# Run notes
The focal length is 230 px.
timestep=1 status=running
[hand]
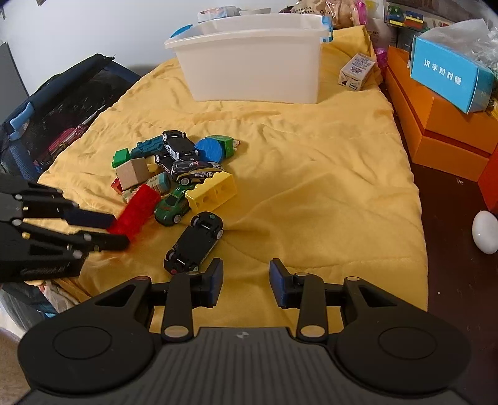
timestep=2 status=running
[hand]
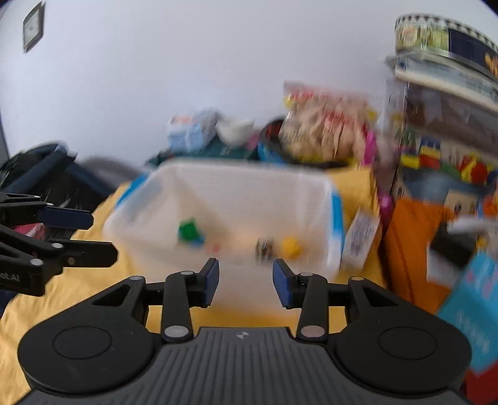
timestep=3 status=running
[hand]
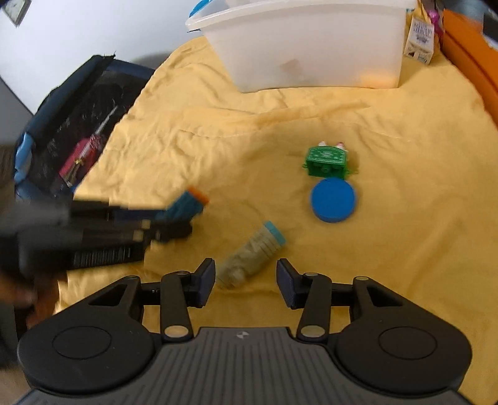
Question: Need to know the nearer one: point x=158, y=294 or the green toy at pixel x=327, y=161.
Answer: Point x=158, y=294

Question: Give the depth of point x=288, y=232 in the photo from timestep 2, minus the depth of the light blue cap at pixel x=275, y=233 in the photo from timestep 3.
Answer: 20.9 centimetres

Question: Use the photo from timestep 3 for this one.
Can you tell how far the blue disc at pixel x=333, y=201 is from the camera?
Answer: 18.4 centimetres

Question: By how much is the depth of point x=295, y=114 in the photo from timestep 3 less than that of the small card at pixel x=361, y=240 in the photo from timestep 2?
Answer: 11.1 centimetres

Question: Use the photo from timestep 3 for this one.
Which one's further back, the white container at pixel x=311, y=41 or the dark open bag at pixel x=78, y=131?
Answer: The dark open bag

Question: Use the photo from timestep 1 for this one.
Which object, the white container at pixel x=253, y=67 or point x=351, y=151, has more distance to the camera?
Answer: The white container at pixel x=253, y=67

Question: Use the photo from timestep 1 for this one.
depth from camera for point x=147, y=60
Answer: 91.8 centimetres

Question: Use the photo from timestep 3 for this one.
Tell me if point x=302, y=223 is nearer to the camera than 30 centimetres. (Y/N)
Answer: Y

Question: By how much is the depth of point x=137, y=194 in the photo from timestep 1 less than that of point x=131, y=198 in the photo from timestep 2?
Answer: 7.3 centimetres

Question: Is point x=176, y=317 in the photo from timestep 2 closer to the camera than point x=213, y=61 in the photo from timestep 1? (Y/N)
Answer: Y

